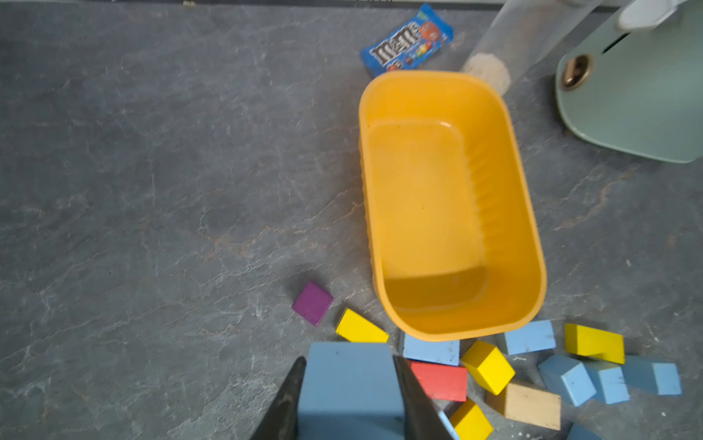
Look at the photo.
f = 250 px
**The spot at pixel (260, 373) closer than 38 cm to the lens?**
yes

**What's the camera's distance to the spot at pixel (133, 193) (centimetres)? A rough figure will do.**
about 25 cm

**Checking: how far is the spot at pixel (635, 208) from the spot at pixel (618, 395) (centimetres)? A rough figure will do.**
about 24 cm

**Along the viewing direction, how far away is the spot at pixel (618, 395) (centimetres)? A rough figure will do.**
about 25 cm

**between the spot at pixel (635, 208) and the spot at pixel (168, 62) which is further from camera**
the spot at pixel (635, 208)

